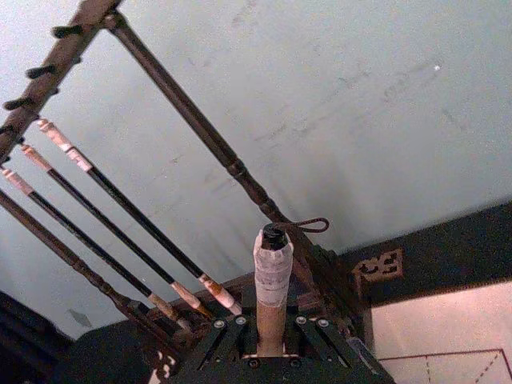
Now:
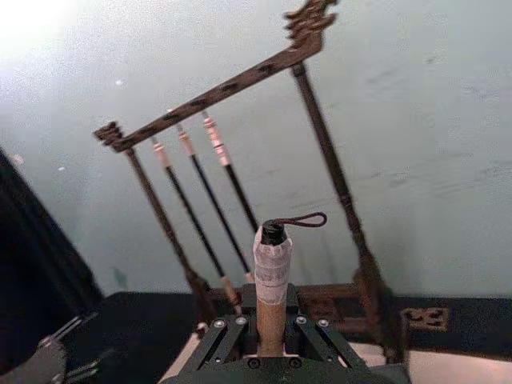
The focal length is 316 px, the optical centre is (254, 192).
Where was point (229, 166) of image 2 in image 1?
[94, 170]
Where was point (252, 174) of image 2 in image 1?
[158, 167]
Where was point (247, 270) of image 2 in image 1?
[171, 281]
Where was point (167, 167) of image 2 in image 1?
[32, 192]
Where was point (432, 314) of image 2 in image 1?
[386, 260]
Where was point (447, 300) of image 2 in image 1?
[402, 238]
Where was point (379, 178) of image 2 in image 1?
[288, 131]
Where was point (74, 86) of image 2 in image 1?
out of view
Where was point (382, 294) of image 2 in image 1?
[317, 262]
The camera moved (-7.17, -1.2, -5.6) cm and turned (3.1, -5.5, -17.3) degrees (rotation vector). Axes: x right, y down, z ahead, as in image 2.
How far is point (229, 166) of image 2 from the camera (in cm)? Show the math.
Match in image 1: (94, 170)
Lens distortion: small
Without the rotation = (94, 170) rotated by (-3.1, 5.5, 17.3) degrees = (141, 147)
Disparity in x = 141 - 229 = -88 px
Pixels from centre = 141 - 254 = -113 px
Depth = (focal length × move right - pixels from centre × move ahead) / disparity = (316 × (-7.17) - (-113) × (-5.6)) / (-88) = (-2265.72 - 632.8) / (-88) = -2898.52 / (-88) = 32.9 cm
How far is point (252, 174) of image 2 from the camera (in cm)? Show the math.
Match in image 1: (158, 167)
Lens distortion: small
Without the rotation = (158, 167) rotated by (-3.1, 5.5, 17.3) degrees = (199, 162)
Disparity in x = 199 - 252 = -53 px
Pixels from centre = 199 - 254 = -55 px
Depth = (focal length × move right - pixels from centre × move ahead) / disparity = (316 × (-7.17) - (-55) × (-5.6)) / (-53) = (-2265.72 - 308) / (-53) = -2573.72 / (-53) = 48.6 cm
